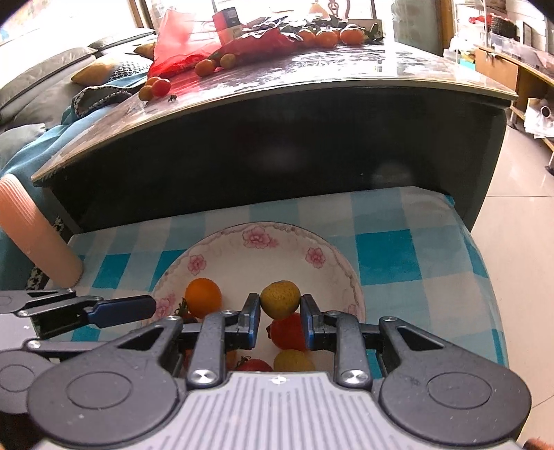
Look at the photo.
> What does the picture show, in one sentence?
A black gripper holds a small round fruit or vegetable above a flower-patterned plate of similar items on a checked cloth, with more produce and a red bag on a glossy surface behind.
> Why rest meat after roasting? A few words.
So it keeps its juices
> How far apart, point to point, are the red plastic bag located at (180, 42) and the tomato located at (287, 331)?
0.683 metres
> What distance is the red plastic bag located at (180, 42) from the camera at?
0.469 metres
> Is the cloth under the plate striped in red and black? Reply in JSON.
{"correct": false, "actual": "blue and white checks"}
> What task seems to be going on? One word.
Sorting
